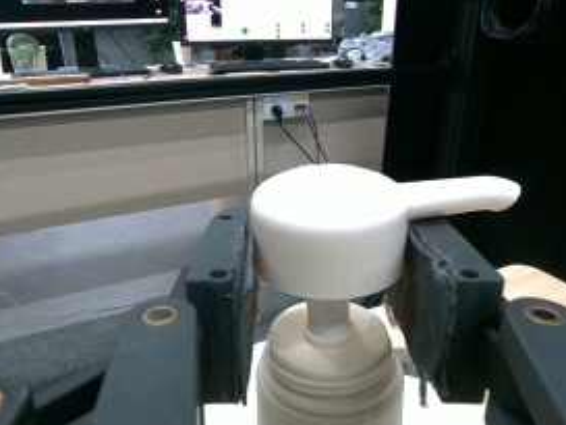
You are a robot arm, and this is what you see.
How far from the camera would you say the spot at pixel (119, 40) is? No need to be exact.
74 inches
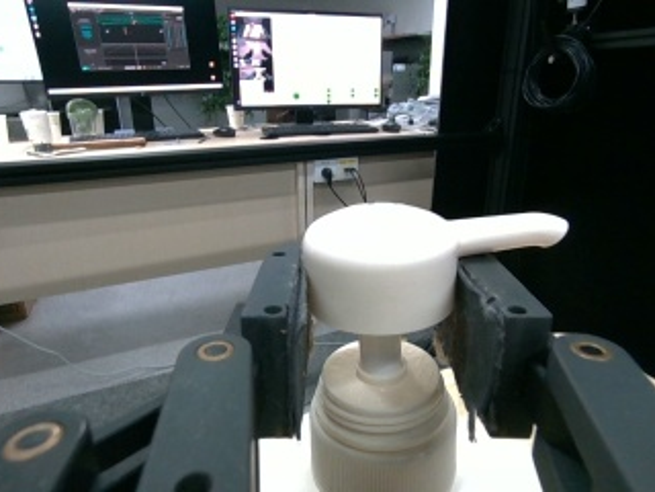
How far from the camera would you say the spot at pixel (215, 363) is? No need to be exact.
3 inches
